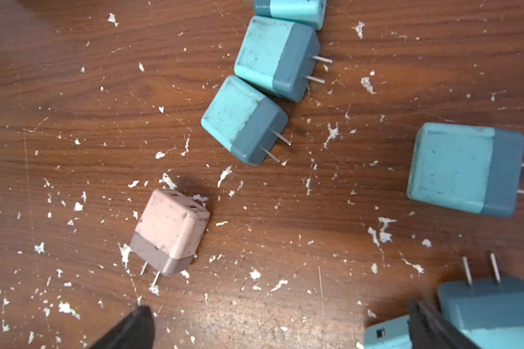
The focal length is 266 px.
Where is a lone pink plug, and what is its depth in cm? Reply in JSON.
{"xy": [170, 233], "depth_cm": 18.4}
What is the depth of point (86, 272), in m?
0.239
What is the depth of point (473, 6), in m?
0.166
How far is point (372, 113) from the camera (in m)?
0.178
